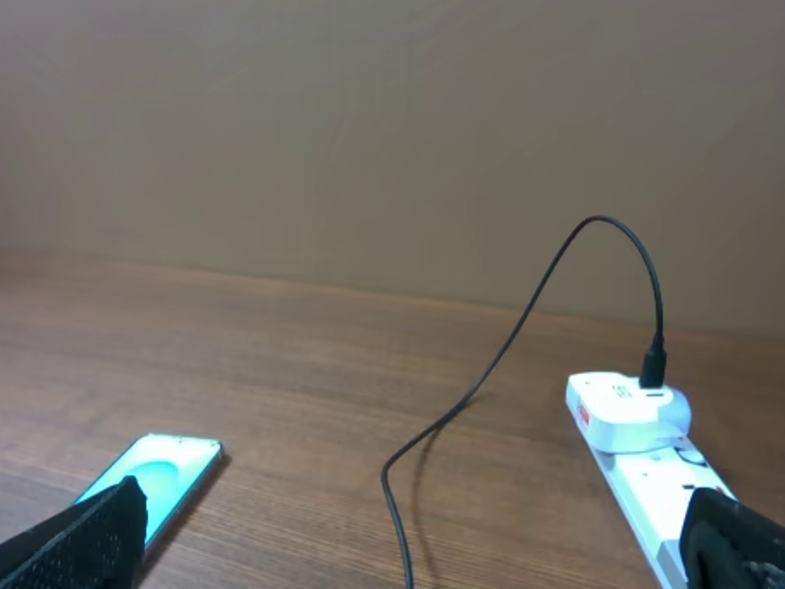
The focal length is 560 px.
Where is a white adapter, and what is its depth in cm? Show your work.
Pixel: (632, 419)
Opposite edges: (619, 503), (705, 458)
Size in the image = √((705 − 619)² + (503 − 458)²) = 97 px
True size ≈ 6.5 cm
Distance = focal length × true size ÷ size in the image = 560 × 6.5 ÷ 97 = 37.5 cm
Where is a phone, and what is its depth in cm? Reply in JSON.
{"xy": [173, 462], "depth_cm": 37.7}
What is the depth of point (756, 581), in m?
0.07
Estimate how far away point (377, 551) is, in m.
0.32
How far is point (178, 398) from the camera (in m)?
0.46
